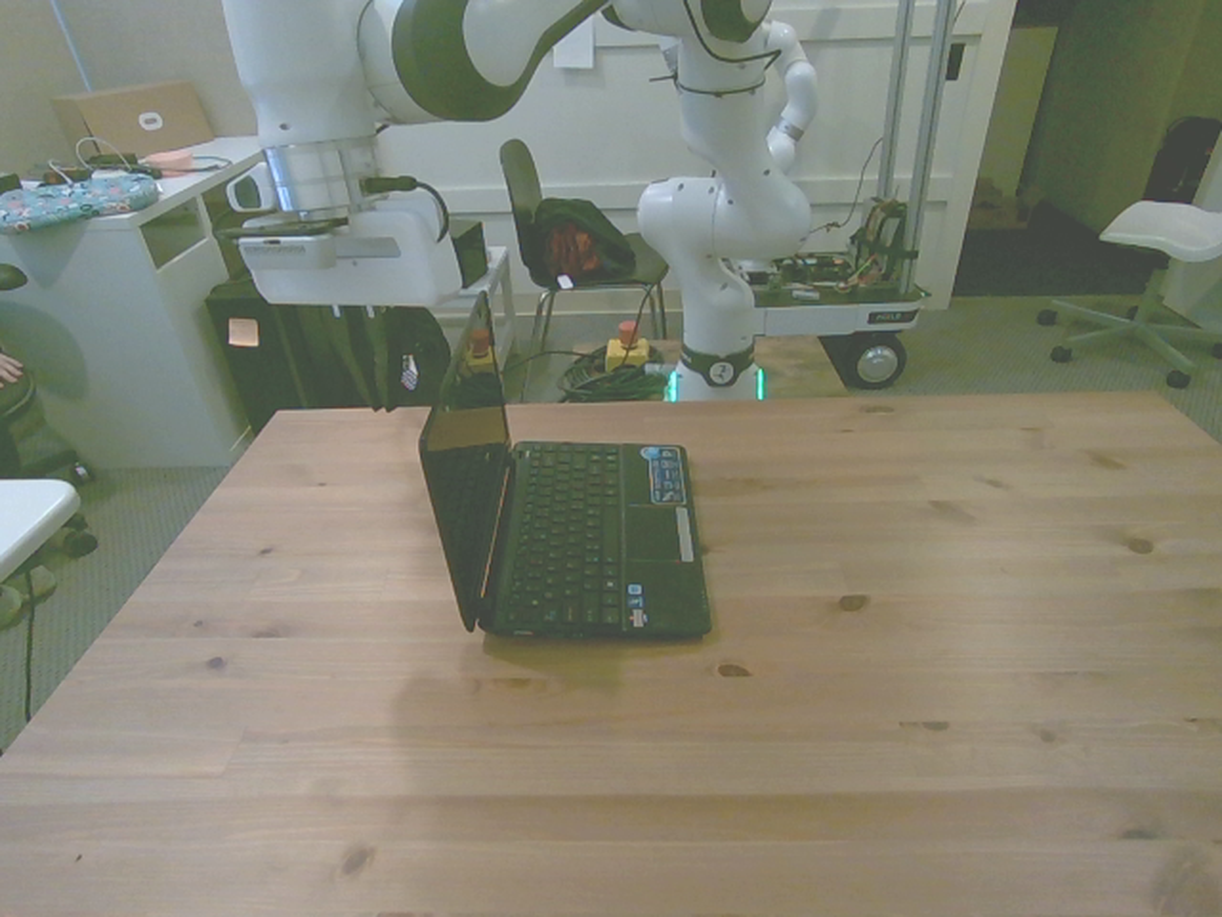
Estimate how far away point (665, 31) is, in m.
0.84
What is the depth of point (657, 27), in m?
0.84
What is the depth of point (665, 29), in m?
0.84
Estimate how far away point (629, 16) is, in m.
0.85
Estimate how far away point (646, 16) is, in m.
0.83
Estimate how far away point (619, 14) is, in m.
0.85
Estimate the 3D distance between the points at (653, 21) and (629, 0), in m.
0.04
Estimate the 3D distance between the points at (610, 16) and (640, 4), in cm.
6.1
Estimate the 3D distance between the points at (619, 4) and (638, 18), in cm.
2.7
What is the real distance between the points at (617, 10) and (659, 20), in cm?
5.9
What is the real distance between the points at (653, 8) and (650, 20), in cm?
1.9
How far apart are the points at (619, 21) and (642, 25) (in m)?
0.03
